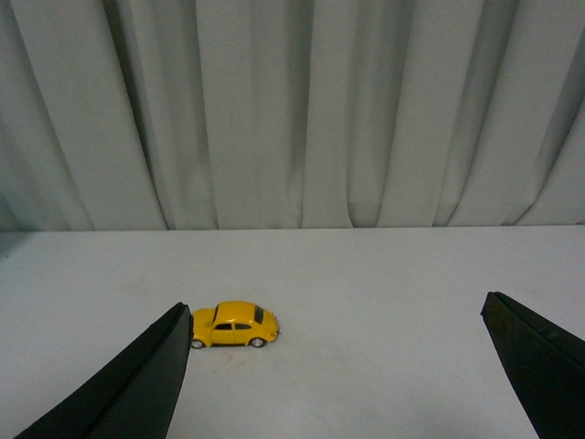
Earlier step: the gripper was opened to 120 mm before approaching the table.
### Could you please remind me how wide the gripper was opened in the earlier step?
The gripper was opened to 120 mm.

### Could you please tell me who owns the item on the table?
Can't tell from the photo.

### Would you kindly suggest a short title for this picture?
Little Yellow Car

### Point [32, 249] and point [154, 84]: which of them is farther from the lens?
point [32, 249]

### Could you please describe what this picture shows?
A small yellow toy car sits on a plain white surface in front of pale grey curtains, with dark gripper fingers at the left and right edges.

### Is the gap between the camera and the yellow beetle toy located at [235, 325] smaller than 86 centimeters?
yes

